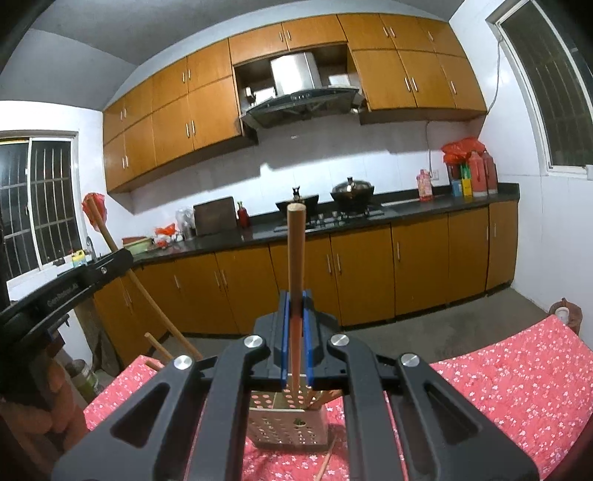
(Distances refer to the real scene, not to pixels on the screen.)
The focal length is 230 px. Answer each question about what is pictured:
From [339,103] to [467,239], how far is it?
4.379ft

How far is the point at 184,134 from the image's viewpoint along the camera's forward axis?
1499mm

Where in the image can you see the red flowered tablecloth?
(519, 370)

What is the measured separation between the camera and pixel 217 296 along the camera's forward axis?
5.021ft

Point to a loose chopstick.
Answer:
(326, 462)

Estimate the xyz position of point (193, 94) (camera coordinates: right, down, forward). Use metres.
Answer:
(-0.819, -1.181, 1.411)

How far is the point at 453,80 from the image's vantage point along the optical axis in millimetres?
1138

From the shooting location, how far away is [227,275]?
4.852 feet

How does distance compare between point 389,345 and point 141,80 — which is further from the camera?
point 141,80

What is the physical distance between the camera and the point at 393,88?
1253mm

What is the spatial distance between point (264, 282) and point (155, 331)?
3.682 feet

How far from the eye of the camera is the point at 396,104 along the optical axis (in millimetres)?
1284

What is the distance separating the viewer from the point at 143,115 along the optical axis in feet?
4.897

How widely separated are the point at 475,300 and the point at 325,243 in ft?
4.278

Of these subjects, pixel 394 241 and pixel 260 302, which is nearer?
pixel 394 241

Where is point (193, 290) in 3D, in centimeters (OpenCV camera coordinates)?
(-76.3, 36.9, 154.8)

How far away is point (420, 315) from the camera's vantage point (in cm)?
142.8

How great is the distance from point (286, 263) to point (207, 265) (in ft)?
1.814

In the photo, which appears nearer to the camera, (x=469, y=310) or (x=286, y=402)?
(x=286, y=402)
